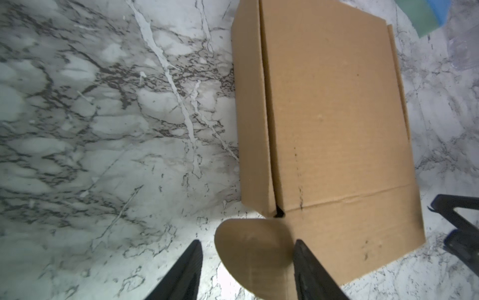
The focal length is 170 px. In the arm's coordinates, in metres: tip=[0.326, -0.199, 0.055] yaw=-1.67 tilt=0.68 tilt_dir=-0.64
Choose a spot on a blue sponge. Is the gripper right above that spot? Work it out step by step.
Blue sponge: at (422, 15)
Where the gripper would land: (245, 251)
Offset right in the picture: about 0.323 m
Offset up in the picture: about 0.277 m
Picture right, in the arm's axes = (cos(yaw), sin(yaw)) = (cos(-1.67), sin(-1.67)) = (-0.099, -0.995)
Picture up, in the arm's axes = (-sin(yaw), cos(yaw)) = (0.995, -0.099)
Move = offset right * picture right + offset up * picture up = 0.323 * (-0.099, -0.995) + 0.277 * (0.995, -0.099) = (0.244, -0.349) m
Target = tip + move = (0.326, -0.199) + (0.244, -0.349) = (0.570, -0.548) m
Length of the move = sqrt(0.244^2 + (-0.349)^2) = 0.426 m
Lined up (within 0.02 m)? 0.426 >= 0.02, so no
